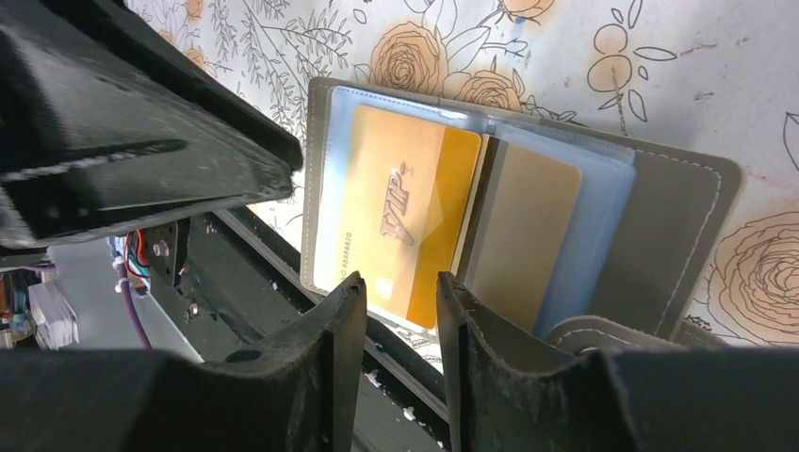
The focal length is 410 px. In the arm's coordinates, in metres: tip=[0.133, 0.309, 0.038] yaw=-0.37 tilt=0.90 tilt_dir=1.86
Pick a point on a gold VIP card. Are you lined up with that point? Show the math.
Gold VIP card: pixel (412, 160)
Where the gripper would land if lowered straight down: (431, 268)
Gap right in the image ≈ -0.007 m
Gap up in the image ≈ 0.043 m
Image right, in the arm's axes = (cos(yaw), sin(yaw)) = (cos(-0.37), sin(-0.37)) = (0.932, -0.362)
Image up, in the arm's axes = (-sin(yaw), cos(yaw)) = (0.362, 0.932)
Move = gap right × image right + gap up × image up = -0.007 × (0.932, -0.362) + 0.043 × (0.362, 0.932) = (0.009, 0.043) m
Goal = tip + move = (0.133, 0.309) + (0.009, 0.043) = (0.142, 0.352) m
Distance to move = √(0.009² + 0.043²) = 0.044 m
Lined up (within 0.02 m)? 0.044 ≥ 0.02, so no
